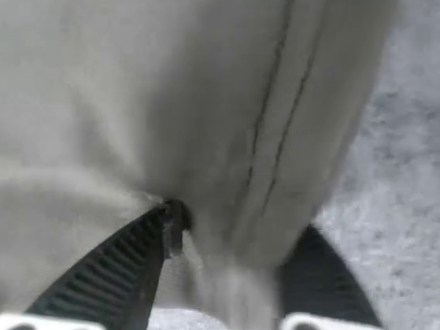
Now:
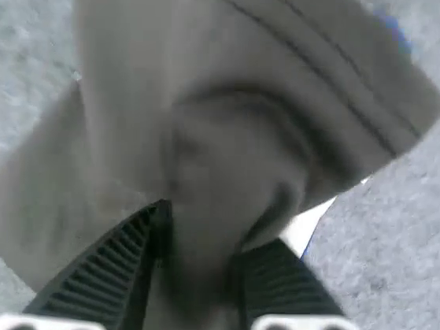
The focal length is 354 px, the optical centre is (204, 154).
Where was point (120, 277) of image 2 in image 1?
on the gripper
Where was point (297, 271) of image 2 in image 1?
on the gripper
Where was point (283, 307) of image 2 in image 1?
on the gripper
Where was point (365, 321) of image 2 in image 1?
out of view
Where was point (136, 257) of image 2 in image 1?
on the gripper
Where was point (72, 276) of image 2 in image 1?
on the gripper
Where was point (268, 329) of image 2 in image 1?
on the gripper
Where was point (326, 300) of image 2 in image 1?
on the gripper
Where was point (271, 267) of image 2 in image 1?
on the gripper
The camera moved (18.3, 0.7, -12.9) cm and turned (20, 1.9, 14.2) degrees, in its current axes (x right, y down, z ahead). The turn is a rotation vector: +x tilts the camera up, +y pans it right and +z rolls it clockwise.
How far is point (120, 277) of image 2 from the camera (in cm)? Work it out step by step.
Same point in image 1: it moves with the camera, so can't triangulate
Depth ≈ 9.2 cm
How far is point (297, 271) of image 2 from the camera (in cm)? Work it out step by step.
Same point in image 1: it moves with the camera, so can't triangulate
Depth ≈ 9.5 cm
